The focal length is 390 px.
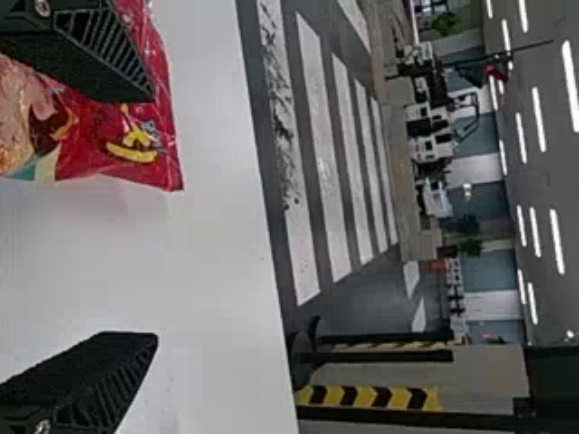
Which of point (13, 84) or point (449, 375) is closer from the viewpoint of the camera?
point (13, 84)

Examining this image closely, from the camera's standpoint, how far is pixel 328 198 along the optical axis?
334.1 centimetres

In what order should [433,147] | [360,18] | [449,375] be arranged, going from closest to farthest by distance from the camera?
[449,375]
[360,18]
[433,147]

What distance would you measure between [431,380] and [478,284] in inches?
492.96

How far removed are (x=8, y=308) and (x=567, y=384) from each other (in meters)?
1.511

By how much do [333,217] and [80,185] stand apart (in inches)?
123.34

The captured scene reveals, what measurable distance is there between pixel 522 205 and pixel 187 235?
12117 mm

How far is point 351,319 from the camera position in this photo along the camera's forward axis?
3527 mm

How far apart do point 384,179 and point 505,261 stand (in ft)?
30.476

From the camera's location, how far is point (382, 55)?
20.593ft

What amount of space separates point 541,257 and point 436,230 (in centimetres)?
310.9

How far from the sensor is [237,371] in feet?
1.642

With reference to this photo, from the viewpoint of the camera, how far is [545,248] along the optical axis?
8.551m

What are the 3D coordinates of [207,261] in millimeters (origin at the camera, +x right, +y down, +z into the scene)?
(-98, 53, 474)

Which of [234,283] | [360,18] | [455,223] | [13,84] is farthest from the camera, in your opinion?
[455,223]

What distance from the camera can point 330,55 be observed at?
398.6 centimetres

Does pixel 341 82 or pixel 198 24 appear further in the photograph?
pixel 341 82

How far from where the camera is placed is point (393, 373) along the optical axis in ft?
7.855

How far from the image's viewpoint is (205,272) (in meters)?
0.469

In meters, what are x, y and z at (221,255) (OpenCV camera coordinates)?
(-0.085, 0.049, 0.501)

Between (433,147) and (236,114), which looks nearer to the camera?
(236,114)

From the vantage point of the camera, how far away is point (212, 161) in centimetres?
51.2

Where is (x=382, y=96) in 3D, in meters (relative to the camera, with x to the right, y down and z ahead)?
(1.496, -1.931, 6.232)
